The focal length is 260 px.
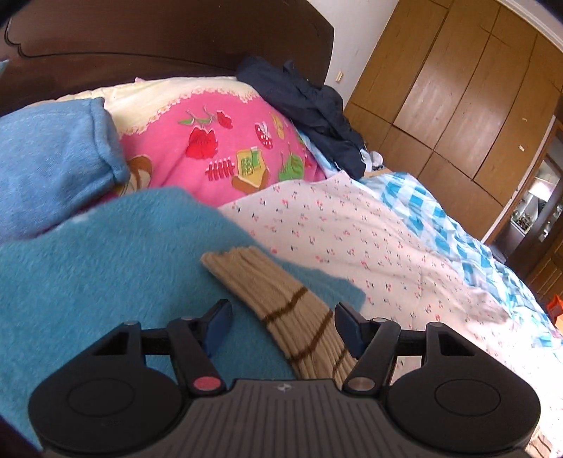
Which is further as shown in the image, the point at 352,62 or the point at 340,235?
the point at 352,62

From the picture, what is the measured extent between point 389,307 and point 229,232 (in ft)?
0.775

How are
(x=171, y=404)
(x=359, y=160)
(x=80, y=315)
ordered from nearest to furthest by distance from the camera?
(x=171, y=404) < (x=80, y=315) < (x=359, y=160)

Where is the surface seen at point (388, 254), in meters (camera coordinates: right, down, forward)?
(0.193, 0.018, 0.456)

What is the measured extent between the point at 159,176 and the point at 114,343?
23.3 centimetres

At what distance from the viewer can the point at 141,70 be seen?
0.422 meters

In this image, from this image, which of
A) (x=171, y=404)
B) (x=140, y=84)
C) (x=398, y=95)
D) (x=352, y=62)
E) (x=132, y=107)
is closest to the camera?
(x=171, y=404)

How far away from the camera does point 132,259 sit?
0.157 m

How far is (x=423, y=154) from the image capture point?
192.0 cm

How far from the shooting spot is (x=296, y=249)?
0.339m

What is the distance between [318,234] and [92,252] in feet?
1.008

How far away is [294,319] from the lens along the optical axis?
169mm

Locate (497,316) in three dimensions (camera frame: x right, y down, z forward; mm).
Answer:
(486, 163, 433)

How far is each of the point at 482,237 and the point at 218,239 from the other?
99.84 inches

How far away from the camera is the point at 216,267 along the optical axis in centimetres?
17.4

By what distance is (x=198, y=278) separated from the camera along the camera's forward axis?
6.79 inches

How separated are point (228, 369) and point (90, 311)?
8.8 centimetres

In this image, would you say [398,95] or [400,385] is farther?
[398,95]

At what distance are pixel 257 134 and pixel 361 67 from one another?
2.056 m

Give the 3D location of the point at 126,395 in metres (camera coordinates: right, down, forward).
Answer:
(-0.038, 0.037, 0.048)

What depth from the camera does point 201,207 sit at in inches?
9.16

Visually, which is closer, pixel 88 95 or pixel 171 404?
pixel 171 404

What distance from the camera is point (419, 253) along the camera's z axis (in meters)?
0.524
